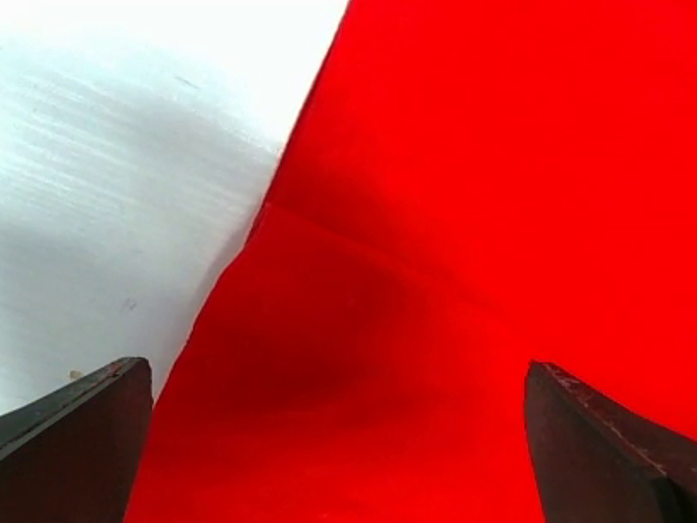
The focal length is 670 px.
Input: Need the left-right offset of the red cloth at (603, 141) wrt the fingertips. In inches, please. No need to be exact. Digits only. Use signs: + is right.
Output: 3
Input: camera to the red cloth distance pls
In inches, please. No need to be exact. Digits only.
Output: 8
